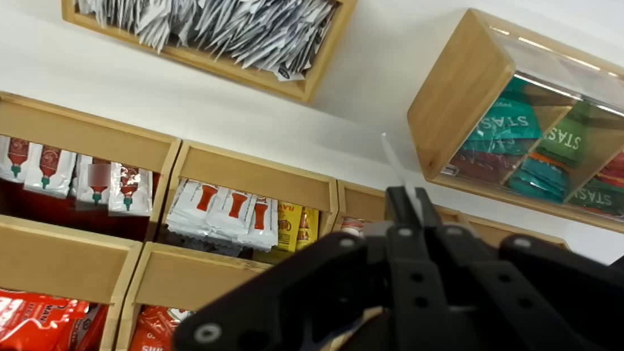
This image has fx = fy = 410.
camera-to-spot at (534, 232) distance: 0.516 m
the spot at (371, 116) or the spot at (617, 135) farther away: the spot at (371, 116)
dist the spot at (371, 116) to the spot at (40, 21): 0.286 m
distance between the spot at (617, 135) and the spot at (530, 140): 0.075 m
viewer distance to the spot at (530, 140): 0.314 m
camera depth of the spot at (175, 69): 0.361 m
